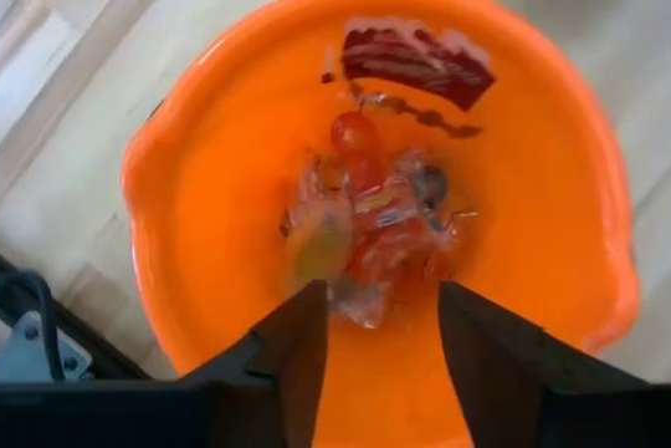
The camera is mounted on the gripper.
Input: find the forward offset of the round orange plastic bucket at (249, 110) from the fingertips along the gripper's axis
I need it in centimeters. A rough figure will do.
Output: Roughly 7 cm
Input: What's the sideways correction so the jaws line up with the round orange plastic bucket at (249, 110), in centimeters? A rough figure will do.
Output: 5 cm left
